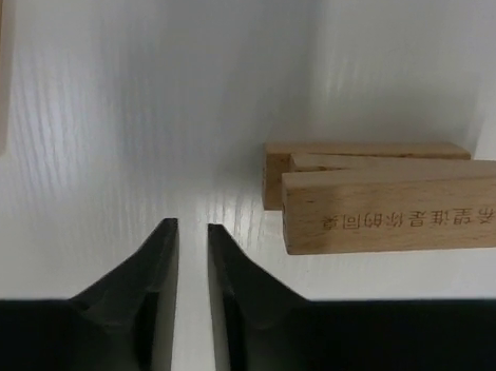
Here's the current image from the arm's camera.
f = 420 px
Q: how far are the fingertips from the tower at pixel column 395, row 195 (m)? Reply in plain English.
The tower at pixel column 395, row 195 is located 0.070 metres from the end effector's fingertips.
